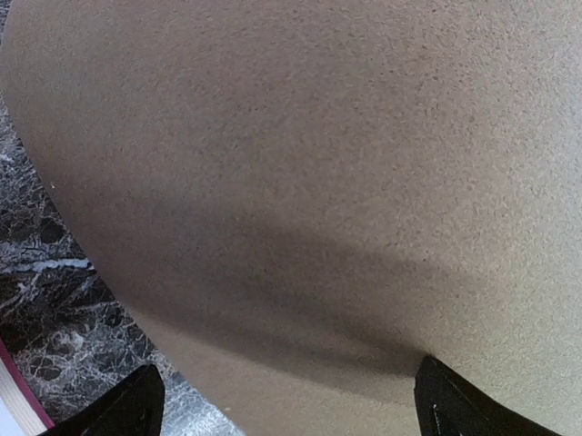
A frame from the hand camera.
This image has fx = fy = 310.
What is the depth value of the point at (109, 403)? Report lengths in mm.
64 millimetres
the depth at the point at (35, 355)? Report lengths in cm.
13.1 centimetres
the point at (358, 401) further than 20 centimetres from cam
no
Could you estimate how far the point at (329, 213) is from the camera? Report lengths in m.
0.081 metres
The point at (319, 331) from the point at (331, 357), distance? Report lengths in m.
0.014 metres
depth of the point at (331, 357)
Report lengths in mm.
107 millimetres
